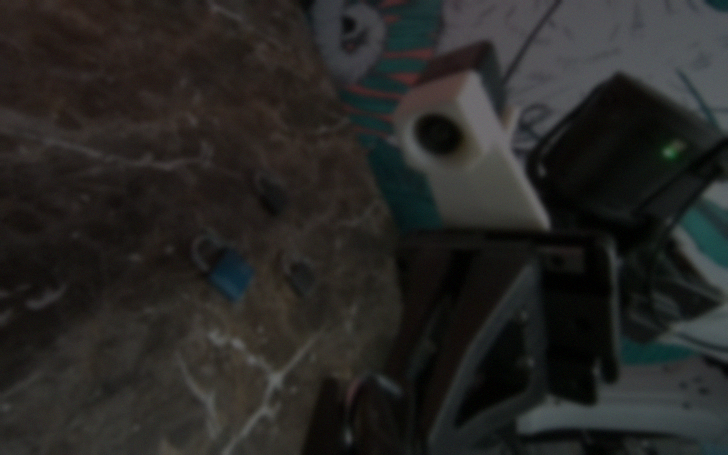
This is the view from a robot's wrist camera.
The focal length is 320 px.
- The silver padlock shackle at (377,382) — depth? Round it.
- 0.09 m
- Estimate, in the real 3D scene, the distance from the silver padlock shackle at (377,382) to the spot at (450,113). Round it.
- 0.09 m
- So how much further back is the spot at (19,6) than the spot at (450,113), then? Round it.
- 0.12 m
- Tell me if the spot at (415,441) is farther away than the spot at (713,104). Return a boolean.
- false
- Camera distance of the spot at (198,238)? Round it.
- 0.29 m
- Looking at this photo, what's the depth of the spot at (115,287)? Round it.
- 0.23 m
